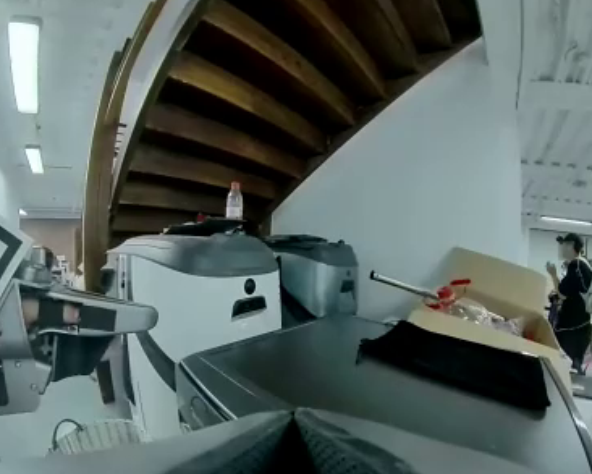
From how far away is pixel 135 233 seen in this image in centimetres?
159.6

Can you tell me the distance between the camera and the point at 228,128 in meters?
1.400

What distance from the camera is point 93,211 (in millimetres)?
1198

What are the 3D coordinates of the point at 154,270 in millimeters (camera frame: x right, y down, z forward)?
(-397, 83, 627)

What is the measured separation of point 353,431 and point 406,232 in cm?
151.7

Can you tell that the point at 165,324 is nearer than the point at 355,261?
Yes

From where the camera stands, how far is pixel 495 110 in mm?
1186

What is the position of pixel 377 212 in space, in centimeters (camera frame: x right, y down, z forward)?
(52.1, -16.6, 154.3)

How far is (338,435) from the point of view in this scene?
67 millimetres

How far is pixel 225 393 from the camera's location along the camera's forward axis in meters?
0.263

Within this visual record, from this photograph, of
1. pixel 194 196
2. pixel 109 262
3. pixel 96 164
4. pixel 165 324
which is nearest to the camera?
pixel 165 324

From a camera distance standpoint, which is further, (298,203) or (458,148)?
(298,203)

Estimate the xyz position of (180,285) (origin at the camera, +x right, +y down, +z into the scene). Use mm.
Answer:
(-313, 122, 613)

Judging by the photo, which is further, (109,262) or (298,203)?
(298,203)

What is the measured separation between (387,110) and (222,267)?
4.862 ft

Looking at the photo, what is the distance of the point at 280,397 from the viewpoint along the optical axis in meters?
0.268

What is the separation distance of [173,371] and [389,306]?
4.254 feet

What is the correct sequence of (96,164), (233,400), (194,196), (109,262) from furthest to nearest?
(194,196) > (96,164) > (109,262) > (233,400)

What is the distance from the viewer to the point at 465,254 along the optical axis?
3.942 feet

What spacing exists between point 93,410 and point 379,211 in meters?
2.256

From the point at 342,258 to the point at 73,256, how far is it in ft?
13.642

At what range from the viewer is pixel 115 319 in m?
0.160

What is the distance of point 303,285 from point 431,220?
0.855 m
